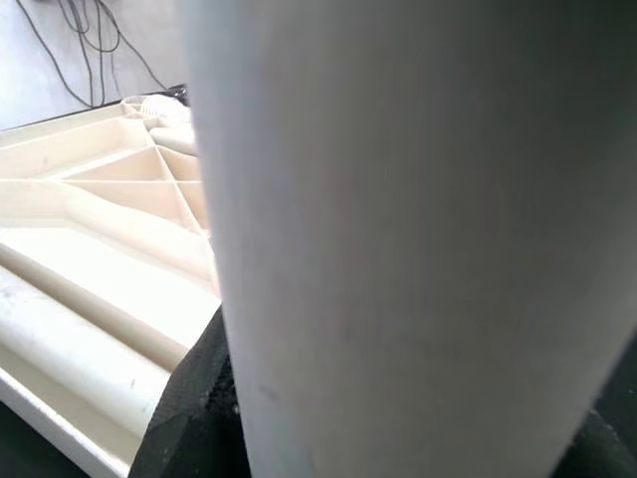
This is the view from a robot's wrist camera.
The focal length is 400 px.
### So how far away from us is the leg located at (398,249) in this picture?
approx. 48 mm

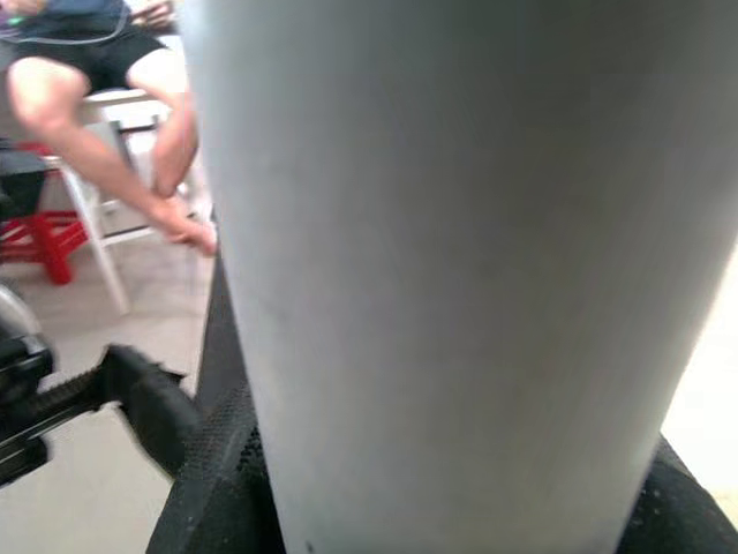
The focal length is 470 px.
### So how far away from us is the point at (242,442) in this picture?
approx. 64 mm

